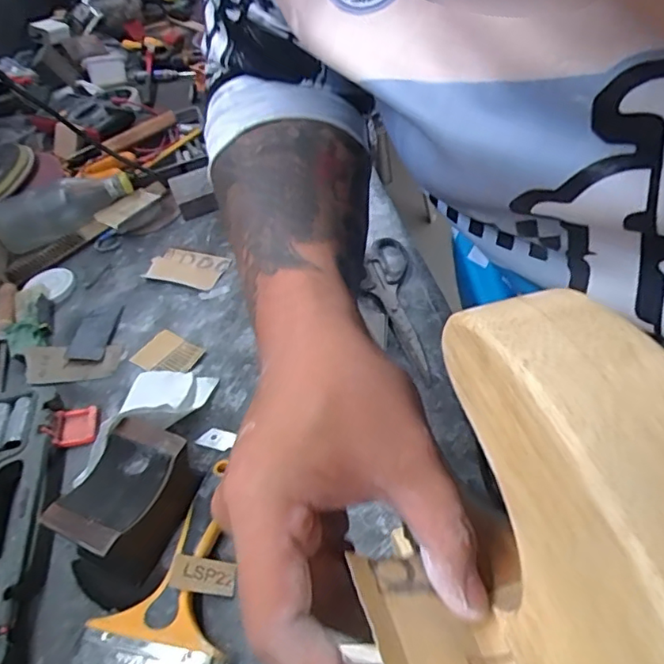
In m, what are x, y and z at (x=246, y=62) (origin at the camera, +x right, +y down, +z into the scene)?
(-0.047, -0.149, 0.312)

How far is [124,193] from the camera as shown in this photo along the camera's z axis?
730 mm

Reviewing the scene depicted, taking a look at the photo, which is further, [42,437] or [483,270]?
[42,437]

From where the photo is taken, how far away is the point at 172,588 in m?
0.376

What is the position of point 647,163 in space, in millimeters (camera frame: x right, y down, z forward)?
(82, -44, 146)

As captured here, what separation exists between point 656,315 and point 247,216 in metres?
0.186

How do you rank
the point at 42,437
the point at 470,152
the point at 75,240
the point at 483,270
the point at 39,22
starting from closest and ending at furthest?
the point at 470,152, the point at 483,270, the point at 42,437, the point at 75,240, the point at 39,22

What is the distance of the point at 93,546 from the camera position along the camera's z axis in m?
0.362

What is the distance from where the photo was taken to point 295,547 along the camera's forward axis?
0.566ft

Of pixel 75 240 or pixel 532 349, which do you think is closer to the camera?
pixel 532 349

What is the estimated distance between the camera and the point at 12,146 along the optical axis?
802 mm

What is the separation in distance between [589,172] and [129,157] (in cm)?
71.8

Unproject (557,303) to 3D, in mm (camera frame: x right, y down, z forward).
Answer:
(61, -8, 153)

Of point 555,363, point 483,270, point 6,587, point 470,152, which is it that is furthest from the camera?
point 6,587

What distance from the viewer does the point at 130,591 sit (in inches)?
15.74

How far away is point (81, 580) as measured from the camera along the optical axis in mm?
412

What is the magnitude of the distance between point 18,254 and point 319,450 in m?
0.640

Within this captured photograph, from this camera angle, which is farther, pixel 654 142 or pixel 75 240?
pixel 75 240

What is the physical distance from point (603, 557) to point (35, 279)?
0.694 m

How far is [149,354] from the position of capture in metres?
0.564

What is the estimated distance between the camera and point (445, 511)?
7.70 inches

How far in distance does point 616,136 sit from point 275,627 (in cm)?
16.3

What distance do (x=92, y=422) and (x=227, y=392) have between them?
0.121m
